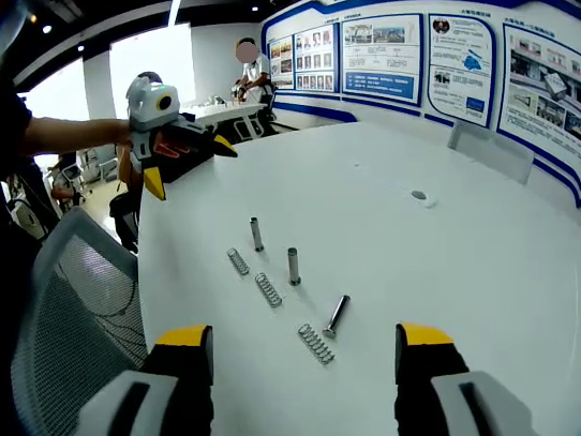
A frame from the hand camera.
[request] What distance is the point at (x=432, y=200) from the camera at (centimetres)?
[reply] It's 45.0 centimetres away.
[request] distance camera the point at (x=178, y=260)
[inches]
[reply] Roughly 13.6 inches.
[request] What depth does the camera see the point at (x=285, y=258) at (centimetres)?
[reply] Roughly 33.9 centimetres from the viewpoint.
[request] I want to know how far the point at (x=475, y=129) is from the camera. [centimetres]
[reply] Roughly 69.5 centimetres from the viewpoint.
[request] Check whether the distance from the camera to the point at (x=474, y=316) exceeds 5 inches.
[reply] yes
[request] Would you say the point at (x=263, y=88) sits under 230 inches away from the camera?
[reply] yes
